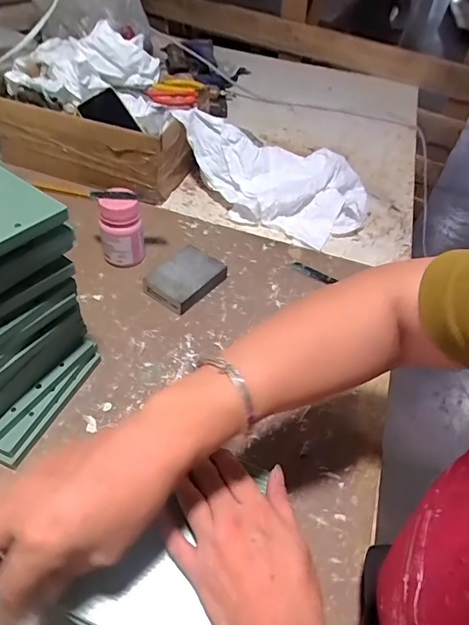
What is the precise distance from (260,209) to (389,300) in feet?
1.549

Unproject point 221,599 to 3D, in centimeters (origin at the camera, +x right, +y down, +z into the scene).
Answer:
(-0.8, 18.6, 28.6)

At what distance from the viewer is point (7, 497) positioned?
0.816 ft

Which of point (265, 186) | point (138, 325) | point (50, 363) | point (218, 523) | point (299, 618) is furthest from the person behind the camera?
point (265, 186)

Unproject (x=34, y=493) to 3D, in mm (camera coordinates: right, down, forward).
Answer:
(-111, 101, 245)

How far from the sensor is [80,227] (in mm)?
693

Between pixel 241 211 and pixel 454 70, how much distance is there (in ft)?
2.168

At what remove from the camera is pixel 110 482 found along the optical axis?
0.251m

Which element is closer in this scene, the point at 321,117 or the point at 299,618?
the point at 299,618

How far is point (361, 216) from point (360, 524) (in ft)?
1.659

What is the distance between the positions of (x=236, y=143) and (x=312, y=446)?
1.779ft

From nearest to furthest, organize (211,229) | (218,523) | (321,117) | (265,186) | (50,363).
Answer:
(218,523), (50,363), (211,229), (265,186), (321,117)

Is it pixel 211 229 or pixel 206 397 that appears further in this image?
pixel 211 229

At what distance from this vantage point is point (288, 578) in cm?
28.6

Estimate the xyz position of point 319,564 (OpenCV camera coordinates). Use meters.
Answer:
(0.076, 0.226, 0.395)

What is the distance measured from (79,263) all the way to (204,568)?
1.523ft

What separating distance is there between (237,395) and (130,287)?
1.209 feet

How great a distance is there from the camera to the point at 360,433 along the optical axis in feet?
1.603

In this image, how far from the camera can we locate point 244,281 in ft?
2.100

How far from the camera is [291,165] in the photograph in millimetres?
790

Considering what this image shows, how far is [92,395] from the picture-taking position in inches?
19.30

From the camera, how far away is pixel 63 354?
0.473 m
